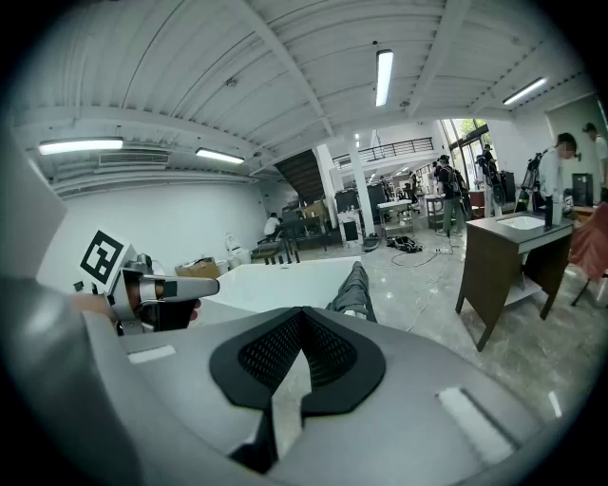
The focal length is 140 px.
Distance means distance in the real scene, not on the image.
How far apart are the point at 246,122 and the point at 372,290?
3.230 m

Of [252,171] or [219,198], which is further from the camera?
[252,171]

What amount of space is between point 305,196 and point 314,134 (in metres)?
2.351

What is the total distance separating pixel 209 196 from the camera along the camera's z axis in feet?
11.120

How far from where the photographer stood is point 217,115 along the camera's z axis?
5.260ft

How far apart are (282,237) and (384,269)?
3225 millimetres

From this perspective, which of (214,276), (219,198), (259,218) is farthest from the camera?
(259,218)

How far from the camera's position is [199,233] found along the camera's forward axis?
305.7 centimetres

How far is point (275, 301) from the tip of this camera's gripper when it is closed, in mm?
1531

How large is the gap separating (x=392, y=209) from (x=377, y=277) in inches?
73.24

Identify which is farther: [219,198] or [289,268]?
[219,198]

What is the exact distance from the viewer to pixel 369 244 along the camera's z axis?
272.9 centimetres

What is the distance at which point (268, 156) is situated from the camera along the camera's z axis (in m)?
3.402

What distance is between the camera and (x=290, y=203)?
428.5cm

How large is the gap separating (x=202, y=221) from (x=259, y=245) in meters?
1.961

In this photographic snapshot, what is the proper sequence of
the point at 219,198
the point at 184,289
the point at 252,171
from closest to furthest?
the point at 184,289
the point at 219,198
the point at 252,171

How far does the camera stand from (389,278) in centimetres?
158.4

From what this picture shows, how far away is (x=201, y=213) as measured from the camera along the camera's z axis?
10.412 feet

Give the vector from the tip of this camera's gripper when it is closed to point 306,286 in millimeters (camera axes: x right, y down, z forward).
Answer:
(20, 399, 1197)

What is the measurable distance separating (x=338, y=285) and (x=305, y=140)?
11.323 ft

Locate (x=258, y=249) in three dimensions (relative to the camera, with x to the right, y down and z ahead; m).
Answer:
(-1.488, 0.365, 4.515)

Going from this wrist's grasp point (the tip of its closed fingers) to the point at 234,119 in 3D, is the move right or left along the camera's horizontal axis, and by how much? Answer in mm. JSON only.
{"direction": "left", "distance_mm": 1168}

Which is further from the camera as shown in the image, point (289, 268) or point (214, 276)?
point (214, 276)

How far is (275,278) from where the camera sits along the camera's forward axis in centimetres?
144.9

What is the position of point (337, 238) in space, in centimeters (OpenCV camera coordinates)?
(84.0, 2.2, 363.4)

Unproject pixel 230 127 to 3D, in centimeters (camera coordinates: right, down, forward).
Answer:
(-132.8, -196.6, 202.2)

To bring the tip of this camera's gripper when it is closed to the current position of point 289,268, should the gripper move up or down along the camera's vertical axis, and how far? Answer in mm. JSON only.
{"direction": "down", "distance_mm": 242}
